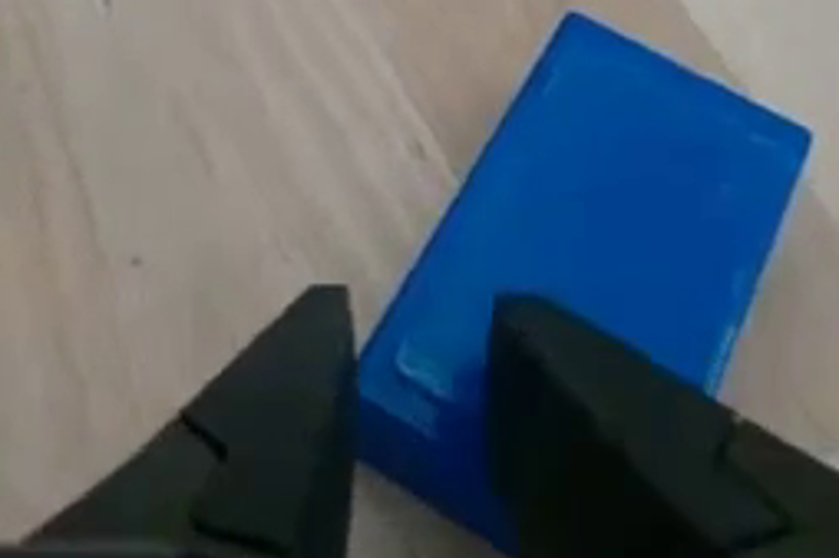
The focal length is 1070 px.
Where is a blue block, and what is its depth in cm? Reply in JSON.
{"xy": [625, 193], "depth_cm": 11.0}
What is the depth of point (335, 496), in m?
0.081
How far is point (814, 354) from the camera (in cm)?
12.3
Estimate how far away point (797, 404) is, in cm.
12.0
